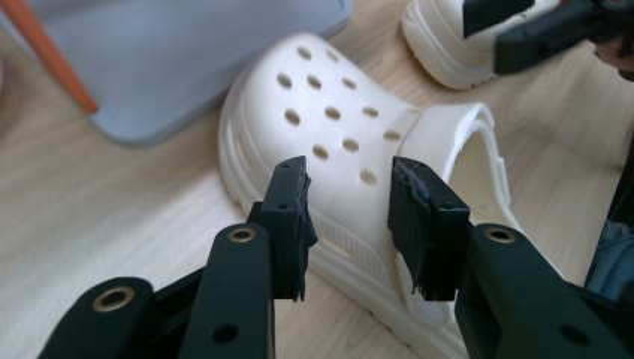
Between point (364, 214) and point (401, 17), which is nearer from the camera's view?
point (364, 214)

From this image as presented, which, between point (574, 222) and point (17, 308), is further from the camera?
point (574, 222)

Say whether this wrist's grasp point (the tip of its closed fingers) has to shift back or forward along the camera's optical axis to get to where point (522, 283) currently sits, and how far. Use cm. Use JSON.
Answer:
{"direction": "back", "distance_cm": 5.3}

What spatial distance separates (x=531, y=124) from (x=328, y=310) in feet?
0.933

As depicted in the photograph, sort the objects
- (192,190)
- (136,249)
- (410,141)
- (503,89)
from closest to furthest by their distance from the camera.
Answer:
(410,141) < (136,249) < (192,190) < (503,89)

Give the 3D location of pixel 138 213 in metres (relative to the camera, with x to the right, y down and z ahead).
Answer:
(-0.104, 0.019, 0.188)

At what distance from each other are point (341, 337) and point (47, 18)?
0.907ft

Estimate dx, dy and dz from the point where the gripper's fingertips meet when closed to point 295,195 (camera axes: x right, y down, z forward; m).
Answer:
(-0.016, 0.002, -0.026)

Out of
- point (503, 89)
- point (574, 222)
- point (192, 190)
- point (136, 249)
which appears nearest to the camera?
point (136, 249)

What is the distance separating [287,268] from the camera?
80mm

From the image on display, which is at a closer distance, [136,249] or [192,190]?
[136,249]

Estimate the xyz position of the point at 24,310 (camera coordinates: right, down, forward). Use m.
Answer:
(-0.141, 0.063, 0.155)

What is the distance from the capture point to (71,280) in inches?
6.51

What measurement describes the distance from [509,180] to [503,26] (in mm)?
129

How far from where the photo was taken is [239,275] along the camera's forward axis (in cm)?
6.1

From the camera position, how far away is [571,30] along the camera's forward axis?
14.8cm

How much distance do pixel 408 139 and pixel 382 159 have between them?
17 mm

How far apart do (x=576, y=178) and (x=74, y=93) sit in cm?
41.6

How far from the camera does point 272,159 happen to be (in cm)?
16.8

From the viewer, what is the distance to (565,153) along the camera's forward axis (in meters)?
0.327

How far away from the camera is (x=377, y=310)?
0.612 ft

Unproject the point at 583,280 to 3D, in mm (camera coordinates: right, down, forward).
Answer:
(220, 83, 266)

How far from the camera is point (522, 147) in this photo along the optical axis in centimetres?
31.1

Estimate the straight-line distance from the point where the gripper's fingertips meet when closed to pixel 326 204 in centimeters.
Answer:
5.3

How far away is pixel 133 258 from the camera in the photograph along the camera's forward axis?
17.8cm

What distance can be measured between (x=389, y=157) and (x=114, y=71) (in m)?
0.185

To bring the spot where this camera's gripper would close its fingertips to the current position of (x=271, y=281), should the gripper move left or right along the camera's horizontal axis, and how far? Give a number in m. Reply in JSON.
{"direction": "left", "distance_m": 0.019}
